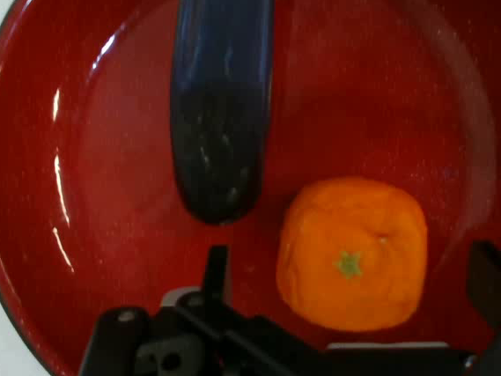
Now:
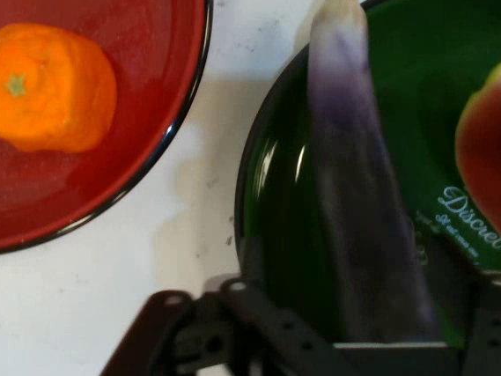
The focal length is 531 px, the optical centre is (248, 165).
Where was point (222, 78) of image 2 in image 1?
out of view
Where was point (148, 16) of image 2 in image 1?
[454, 149]
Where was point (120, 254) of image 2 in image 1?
out of view
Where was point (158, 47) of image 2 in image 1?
[471, 188]
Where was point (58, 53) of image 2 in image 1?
[404, 223]
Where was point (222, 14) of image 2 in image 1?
out of view
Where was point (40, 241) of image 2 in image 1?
out of view
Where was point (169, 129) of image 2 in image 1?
out of view
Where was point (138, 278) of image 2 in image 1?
out of view
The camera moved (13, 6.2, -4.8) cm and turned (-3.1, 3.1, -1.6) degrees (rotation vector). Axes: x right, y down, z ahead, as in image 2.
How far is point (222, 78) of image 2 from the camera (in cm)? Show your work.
Match in image 1: out of view, so can't triangulate
Estimated depth ≈ 28.6 cm
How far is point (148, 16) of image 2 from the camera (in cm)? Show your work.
Match in image 1: (454, 149)
Lens distortion: small
Without the rotation = (454, 149) rotated by (3.1, -3.1, 1.6) degrees = (423, 126)
Parallax in x = 423 − 148 = 275 px
Pixels from centre = 423 − 248 = 175 px
Depth = (focal length × move right − pixels from centre × move ahead) / parallax = (531 × 13 − 175 × (-4.8)) / 275 = (6903 − (-840)) / 275 = 7743 / 275 = 28.2 cm
